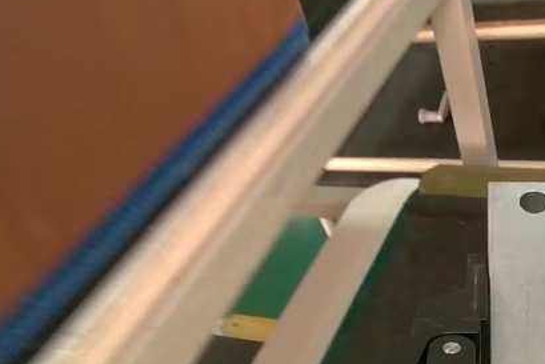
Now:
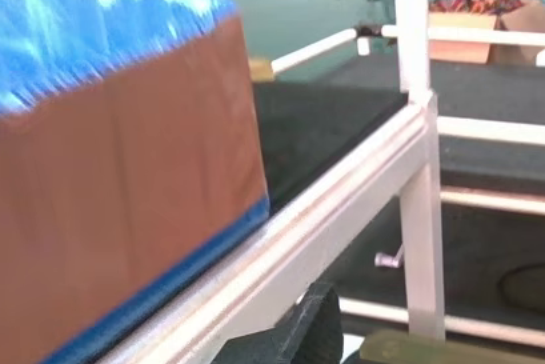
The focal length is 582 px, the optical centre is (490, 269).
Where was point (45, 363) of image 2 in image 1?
[149, 182]
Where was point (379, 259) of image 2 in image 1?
[422, 115]
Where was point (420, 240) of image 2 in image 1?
[460, 70]
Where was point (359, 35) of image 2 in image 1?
out of view
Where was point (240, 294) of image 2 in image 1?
[300, 120]
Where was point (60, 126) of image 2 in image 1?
out of view
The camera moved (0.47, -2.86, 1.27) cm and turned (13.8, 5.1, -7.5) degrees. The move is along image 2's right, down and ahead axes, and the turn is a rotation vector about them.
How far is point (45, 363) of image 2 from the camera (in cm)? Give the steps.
Same point in image 1: (149, 182)
Lens distortion: too large to triangulate
Depth ~ 17.9 cm
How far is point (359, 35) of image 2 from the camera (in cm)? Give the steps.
Same point in image 1: out of view, so can't triangulate
Depth ~ 151.4 cm
